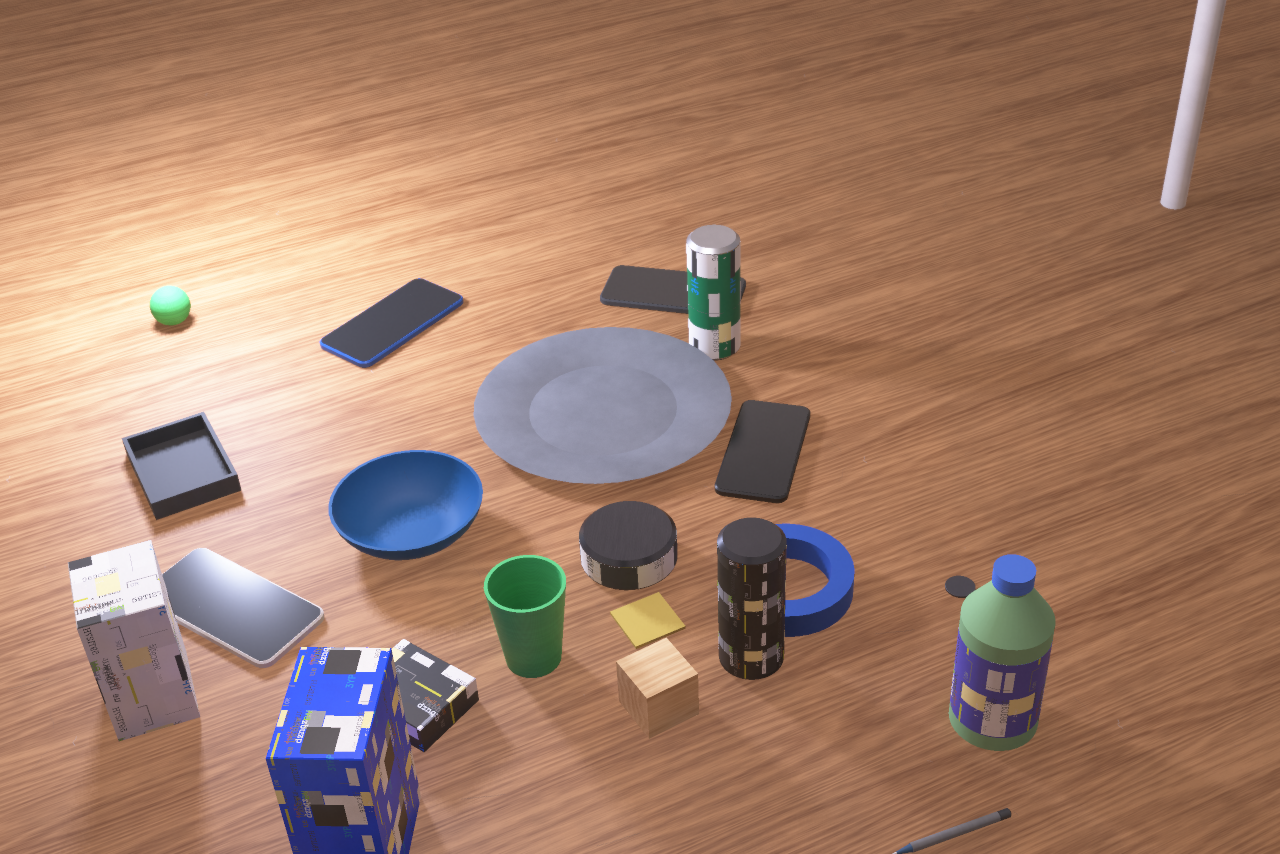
For the can near (628, 545), is its width over 0.06 m?
A: Yes
B: No
A
Find the distance between the can near (628, 545) and the camera.
A: 0.6 m
B: 0.3 m
C: 2.9 m
D: 1.3 m
D
Camera distance of the ball?
A: 3.0 m
B: 0.5 m
C: 1.7 m
D: 0.9 m
C
